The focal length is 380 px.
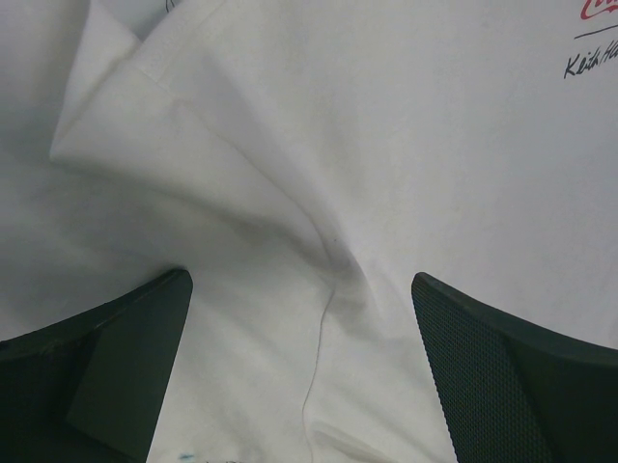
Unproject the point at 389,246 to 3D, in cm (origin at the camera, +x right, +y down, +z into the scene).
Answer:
(4.6, 0.6, 19.9)

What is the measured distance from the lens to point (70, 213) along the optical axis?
0.12 m

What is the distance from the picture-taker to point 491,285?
0.26 metres

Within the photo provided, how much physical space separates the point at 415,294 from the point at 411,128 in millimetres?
77

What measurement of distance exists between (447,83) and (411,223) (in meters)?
0.07

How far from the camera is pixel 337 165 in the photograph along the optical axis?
0.16 meters

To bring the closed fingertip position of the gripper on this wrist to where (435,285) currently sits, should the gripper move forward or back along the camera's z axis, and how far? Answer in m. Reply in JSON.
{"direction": "back", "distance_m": 0.023}

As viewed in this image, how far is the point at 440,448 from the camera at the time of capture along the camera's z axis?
34.3 centimetres

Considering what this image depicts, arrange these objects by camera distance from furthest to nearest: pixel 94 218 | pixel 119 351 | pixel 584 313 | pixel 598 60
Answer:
pixel 584 313, pixel 598 60, pixel 94 218, pixel 119 351

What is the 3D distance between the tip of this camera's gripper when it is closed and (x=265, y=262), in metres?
0.02

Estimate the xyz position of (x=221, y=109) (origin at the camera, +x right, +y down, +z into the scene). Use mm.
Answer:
(-28, -44, 132)

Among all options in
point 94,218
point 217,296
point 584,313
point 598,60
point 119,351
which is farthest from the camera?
point 584,313

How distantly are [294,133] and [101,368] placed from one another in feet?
0.34

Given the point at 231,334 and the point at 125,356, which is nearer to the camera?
the point at 125,356

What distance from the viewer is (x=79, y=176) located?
120 millimetres

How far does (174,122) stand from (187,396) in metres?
0.13

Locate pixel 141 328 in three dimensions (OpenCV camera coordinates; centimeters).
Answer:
(-4.6, 2.7, 10.7)

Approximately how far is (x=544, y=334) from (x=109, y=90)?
0.446 ft

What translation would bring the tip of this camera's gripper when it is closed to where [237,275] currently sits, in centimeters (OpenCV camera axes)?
(-2.6, -0.1, 1.4)

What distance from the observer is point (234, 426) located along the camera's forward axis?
20.3 cm

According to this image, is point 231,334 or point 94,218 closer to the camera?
point 94,218

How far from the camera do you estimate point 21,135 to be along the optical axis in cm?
10.9

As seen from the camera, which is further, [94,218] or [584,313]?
[584,313]

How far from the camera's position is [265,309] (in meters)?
0.18

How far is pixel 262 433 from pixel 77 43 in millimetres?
205

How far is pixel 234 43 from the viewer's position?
0.410ft

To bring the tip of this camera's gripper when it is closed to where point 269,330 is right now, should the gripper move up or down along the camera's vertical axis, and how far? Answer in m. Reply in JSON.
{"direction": "down", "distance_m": 0.029}
